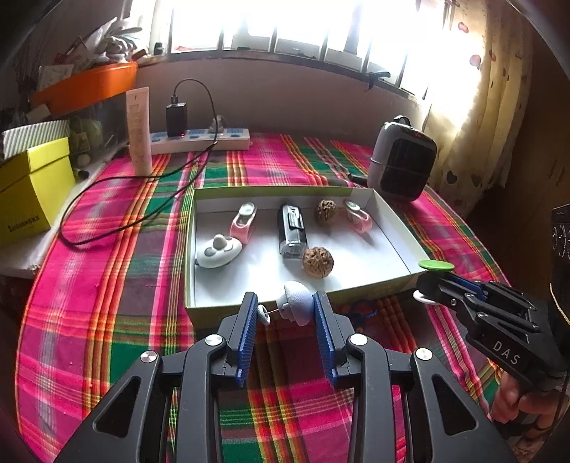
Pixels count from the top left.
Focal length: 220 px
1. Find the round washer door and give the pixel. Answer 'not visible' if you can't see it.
not visible
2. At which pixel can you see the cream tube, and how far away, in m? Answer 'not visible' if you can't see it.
(139, 132), 0.244 m
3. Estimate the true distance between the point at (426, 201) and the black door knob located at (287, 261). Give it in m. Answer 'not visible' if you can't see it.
not visible
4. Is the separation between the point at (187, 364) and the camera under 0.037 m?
no
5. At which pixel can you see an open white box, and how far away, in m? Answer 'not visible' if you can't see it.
(391, 221), 0.261 m
